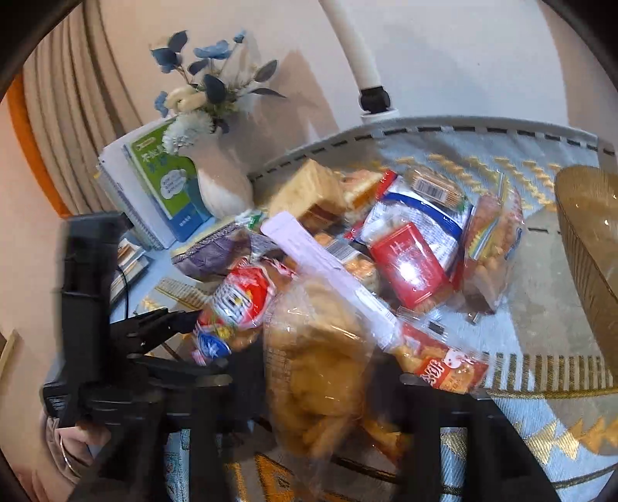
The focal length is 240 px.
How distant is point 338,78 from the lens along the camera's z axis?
26.2 cm

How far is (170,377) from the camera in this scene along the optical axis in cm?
10.9

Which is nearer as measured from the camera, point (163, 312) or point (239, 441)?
point (239, 441)

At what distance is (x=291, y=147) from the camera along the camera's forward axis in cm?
40.1

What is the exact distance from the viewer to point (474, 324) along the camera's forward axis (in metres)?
0.140

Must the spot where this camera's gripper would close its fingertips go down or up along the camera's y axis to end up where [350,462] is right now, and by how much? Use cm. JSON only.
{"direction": "down", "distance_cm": 7.7}

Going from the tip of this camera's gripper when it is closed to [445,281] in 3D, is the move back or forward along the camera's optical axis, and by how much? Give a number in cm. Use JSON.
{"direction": "forward", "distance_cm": 2.2}

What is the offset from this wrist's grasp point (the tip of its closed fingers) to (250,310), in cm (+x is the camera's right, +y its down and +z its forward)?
(-3.8, -1.2, 1.7)

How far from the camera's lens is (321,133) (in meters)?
0.352

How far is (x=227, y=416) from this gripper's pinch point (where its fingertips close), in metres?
0.069

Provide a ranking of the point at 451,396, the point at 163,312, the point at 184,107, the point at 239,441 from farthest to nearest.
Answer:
the point at 184,107, the point at 163,312, the point at 239,441, the point at 451,396

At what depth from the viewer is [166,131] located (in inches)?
11.81

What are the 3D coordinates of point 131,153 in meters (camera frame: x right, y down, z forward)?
(-0.352, -0.235, 0.330)

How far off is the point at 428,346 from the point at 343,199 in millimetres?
167

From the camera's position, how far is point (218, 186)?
1.218 feet

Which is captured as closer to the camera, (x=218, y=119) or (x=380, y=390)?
(x=380, y=390)

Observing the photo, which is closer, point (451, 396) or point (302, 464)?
point (451, 396)

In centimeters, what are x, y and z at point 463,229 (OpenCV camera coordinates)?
(12.3, -3.4, 15.9)

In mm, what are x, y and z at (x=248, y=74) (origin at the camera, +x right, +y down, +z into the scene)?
(-102, -332, 287)

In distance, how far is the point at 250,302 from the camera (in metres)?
0.148

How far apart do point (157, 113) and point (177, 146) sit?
335mm

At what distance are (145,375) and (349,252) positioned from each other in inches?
6.81

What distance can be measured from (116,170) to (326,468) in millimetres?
585

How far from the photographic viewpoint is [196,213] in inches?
19.39

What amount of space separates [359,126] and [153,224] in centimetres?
46.1

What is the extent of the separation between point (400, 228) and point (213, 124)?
1.111 feet

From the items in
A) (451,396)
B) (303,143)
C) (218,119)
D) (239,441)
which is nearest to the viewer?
(451,396)
